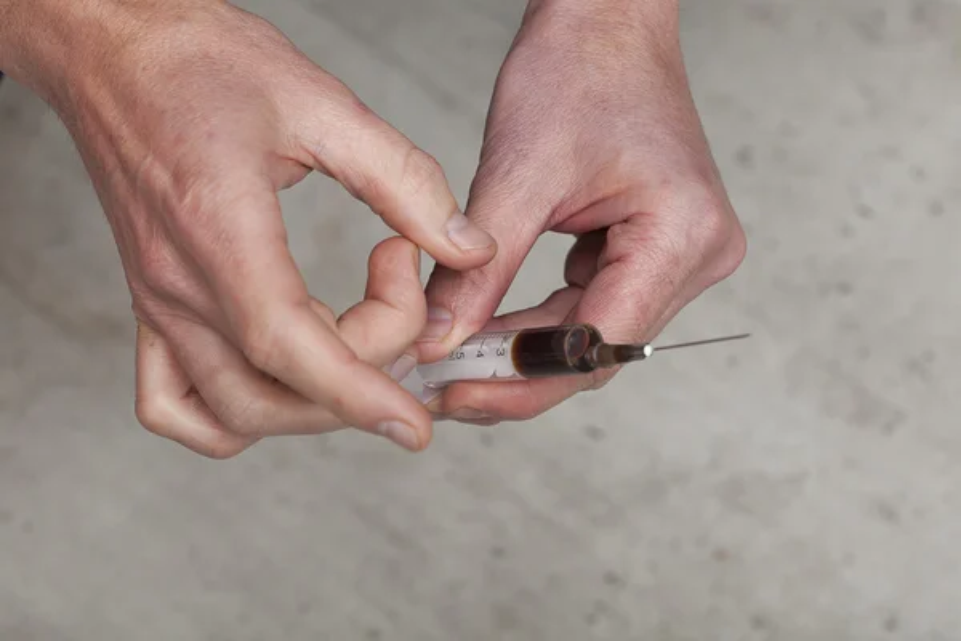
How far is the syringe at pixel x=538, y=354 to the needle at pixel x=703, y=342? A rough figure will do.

Looks like 2 in.

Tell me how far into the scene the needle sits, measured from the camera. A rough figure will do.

It's 17 in away.

